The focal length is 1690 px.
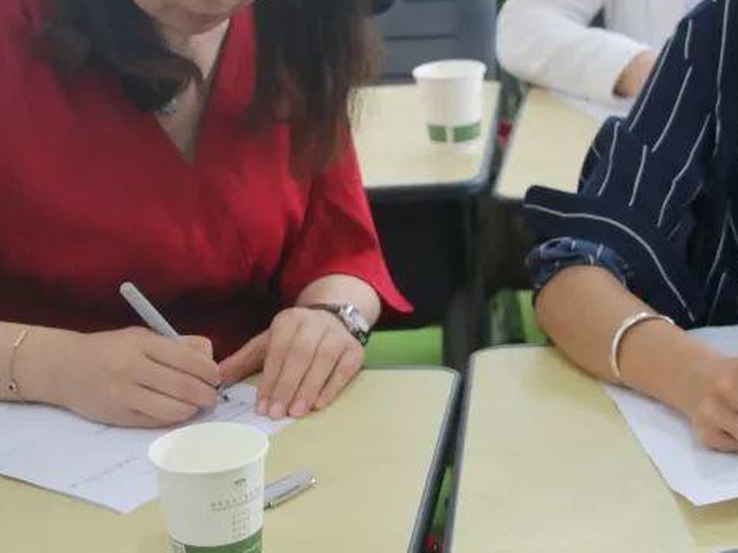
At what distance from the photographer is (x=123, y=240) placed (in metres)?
1.73

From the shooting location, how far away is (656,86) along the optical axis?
1.62m

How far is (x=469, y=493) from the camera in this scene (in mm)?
1281

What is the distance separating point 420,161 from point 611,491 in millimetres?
1027

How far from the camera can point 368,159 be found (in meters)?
2.25

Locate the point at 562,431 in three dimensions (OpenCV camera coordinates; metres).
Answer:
(0.16, 0.13, 1.37)

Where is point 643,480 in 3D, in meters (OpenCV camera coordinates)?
(0.21, 0.16, 1.28)

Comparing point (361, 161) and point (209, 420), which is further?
point (361, 161)

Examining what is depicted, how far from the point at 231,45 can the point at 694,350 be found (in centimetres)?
64

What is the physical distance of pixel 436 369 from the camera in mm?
1536

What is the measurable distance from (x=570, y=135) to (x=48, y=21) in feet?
2.80

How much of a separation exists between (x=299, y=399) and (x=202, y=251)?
0.35 metres

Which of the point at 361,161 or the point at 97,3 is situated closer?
the point at 97,3

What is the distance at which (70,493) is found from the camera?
4.35ft

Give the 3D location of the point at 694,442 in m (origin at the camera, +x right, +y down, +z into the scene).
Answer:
(0.26, 0.13, 1.32)

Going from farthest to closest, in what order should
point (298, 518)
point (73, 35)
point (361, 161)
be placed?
point (361, 161), point (73, 35), point (298, 518)

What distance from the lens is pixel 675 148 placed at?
1590 mm

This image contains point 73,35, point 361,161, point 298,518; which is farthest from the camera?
point 361,161

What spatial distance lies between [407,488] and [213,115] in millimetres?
593

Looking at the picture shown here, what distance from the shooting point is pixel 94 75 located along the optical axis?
1.68 meters

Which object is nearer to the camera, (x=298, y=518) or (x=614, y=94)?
(x=298, y=518)

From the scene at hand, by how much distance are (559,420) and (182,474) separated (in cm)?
38

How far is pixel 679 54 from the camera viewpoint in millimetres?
1607
